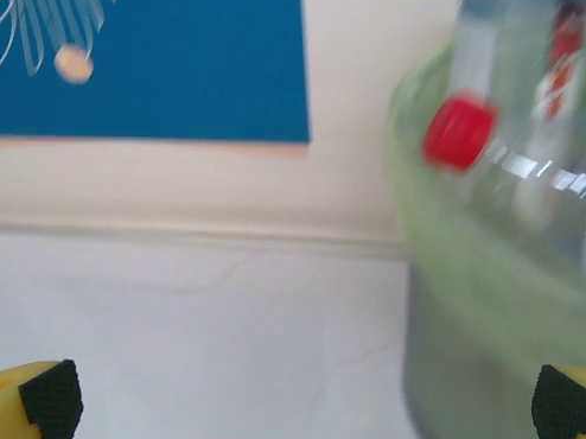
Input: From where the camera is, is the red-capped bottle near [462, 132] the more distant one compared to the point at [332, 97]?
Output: Nope.
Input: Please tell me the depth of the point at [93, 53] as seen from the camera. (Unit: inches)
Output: Maybe 17.2 inches.
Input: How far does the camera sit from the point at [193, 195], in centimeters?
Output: Looks like 54.7 centimeters.
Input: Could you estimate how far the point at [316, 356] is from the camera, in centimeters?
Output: That's 44.5 centimeters.
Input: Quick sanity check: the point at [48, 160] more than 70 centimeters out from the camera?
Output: Nope.
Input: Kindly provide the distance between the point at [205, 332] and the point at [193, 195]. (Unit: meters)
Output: Just about 0.163 meters.
